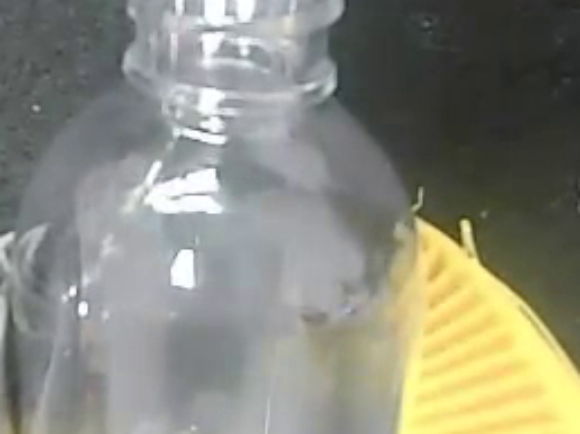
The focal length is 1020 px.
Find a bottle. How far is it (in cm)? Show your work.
Location: (216, 297)
Edges: (12, 293), (417, 293)
Apparent span = 417 - 12 = 405 px
Physical span ≈ 4.3 cm
Distance from the camera = focal length × physical span / apparent span = 1020 × 4.3 / 405 = 10.8 cm
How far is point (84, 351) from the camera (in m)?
0.103
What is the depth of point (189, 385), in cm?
10.1
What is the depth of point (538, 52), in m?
0.133
